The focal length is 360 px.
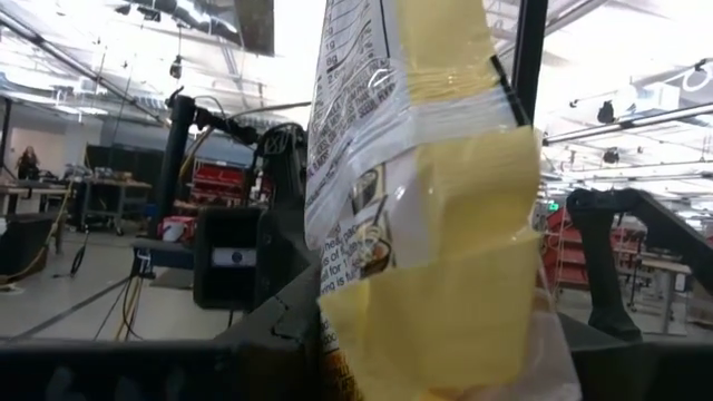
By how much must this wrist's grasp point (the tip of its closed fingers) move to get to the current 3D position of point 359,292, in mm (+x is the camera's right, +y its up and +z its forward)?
(-10, 5, -50)

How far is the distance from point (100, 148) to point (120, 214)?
0.828 m

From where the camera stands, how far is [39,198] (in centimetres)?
382.8

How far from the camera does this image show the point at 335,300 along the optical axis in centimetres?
6.3

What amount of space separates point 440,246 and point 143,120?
5.254 m

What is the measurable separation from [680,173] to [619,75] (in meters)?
1.283

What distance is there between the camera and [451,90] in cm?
6.3

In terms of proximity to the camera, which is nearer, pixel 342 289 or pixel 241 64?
pixel 342 289

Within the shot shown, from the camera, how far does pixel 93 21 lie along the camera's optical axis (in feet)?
12.392

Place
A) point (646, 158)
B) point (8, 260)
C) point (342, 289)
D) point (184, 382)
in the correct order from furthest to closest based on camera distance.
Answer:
point (646, 158), point (8, 260), point (342, 289), point (184, 382)

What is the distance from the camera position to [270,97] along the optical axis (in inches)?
178.02

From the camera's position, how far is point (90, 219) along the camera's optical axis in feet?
14.131

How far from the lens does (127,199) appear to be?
441.7cm

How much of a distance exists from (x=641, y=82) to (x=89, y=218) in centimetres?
645.4

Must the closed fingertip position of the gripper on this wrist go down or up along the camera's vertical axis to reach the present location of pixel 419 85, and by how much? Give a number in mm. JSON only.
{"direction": "up", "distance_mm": 40}

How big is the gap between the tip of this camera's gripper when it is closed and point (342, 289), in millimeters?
48

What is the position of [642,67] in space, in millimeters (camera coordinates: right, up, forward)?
(2865, 1385, 3617)

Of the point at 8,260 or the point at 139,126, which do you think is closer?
the point at 8,260

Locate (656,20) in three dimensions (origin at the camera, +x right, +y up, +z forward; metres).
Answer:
(2.570, 1.586, 3.090)

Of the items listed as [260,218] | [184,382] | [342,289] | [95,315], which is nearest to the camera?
[184,382]

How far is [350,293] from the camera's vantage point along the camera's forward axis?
0.200 ft

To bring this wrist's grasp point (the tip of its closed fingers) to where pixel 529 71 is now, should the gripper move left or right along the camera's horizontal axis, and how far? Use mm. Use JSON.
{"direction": "right", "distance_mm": 275}

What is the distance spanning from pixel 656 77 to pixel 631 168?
3.344ft

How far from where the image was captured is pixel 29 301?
2.843 meters

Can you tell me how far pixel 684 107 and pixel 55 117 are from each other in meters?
6.858

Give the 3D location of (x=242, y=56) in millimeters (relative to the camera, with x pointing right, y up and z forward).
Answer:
(-1340, 1688, 4102)

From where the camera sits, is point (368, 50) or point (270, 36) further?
point (270, 36)
